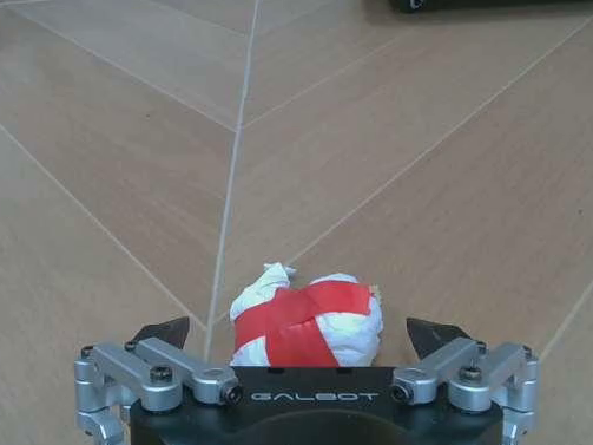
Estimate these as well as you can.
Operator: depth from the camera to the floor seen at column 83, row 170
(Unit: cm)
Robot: approximately 37.3 centimetres
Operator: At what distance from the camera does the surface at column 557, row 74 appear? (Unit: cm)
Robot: approximately 43.2 centimetres
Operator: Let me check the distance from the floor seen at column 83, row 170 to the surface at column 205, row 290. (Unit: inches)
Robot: approximately 6.8 inches
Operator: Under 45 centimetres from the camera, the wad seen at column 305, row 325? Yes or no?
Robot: yes
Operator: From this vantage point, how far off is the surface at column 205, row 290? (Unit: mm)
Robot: approximately 281 millimetres
